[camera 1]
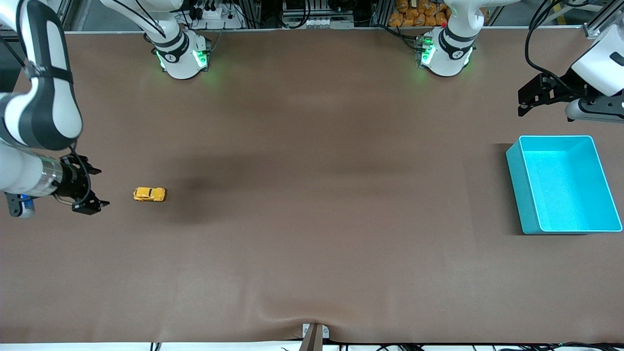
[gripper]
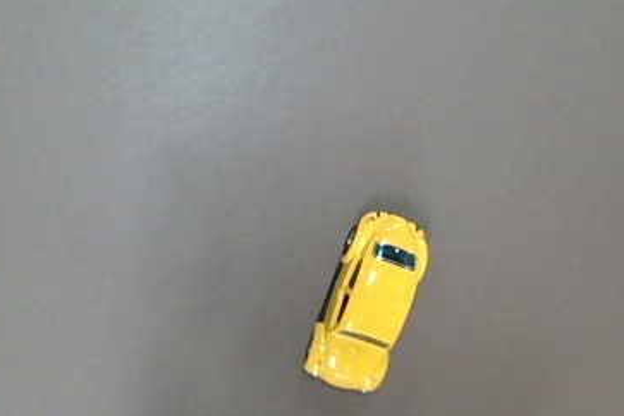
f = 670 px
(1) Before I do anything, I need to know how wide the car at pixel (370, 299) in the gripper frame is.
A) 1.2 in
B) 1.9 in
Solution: B
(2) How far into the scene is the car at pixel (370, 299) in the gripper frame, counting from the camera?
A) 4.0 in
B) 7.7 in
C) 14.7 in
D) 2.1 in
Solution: C
